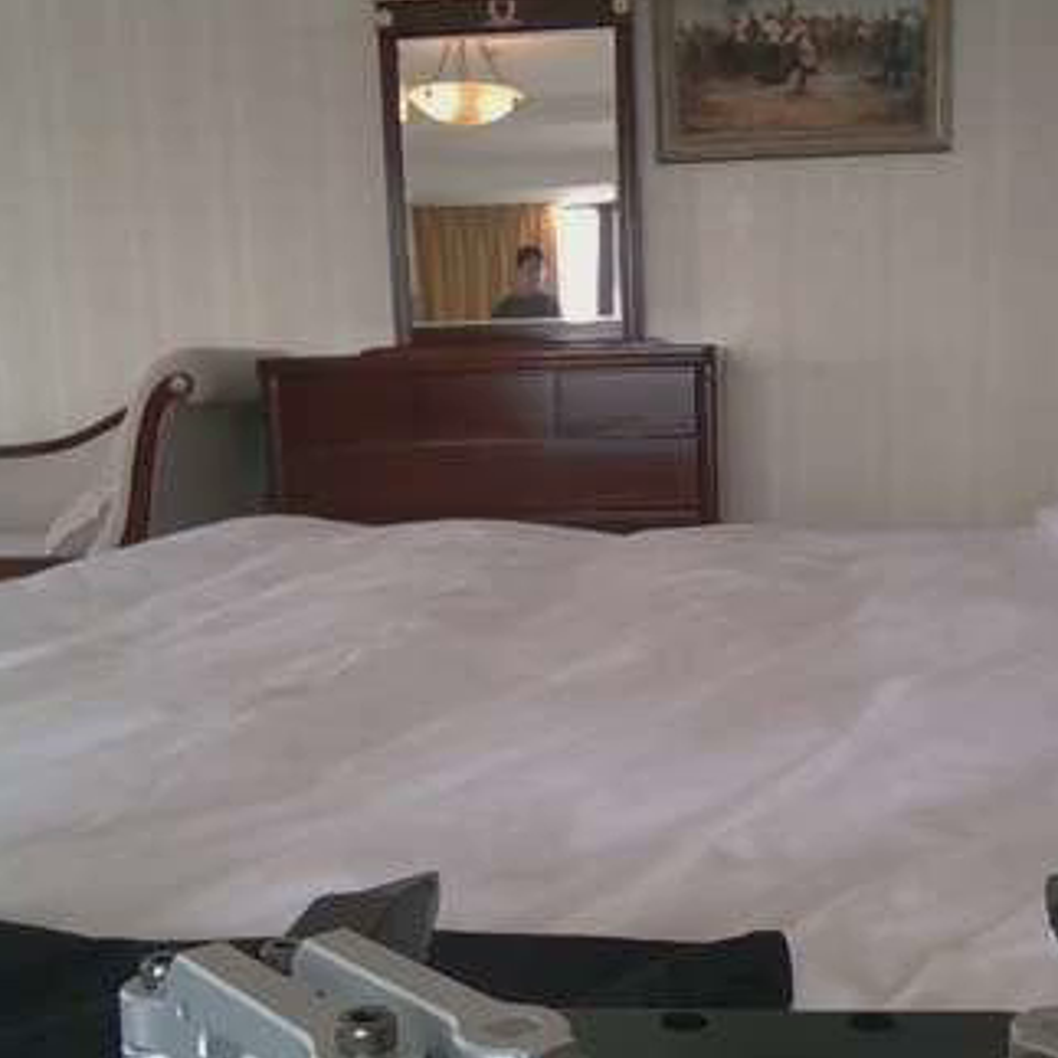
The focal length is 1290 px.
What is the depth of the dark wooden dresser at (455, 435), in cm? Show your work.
Actual span ≈ 114.0 cm
Endpoints: (270, 435), (712, 435)
Span in pixels = 712 - 270 = 442 px
Depth = focal length × actual span / span in pixels = 1290 × 114.0 / 442 = 332.7 cm
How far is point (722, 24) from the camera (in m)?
3.470
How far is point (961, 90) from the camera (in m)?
3.462
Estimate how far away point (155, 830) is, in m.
0.616
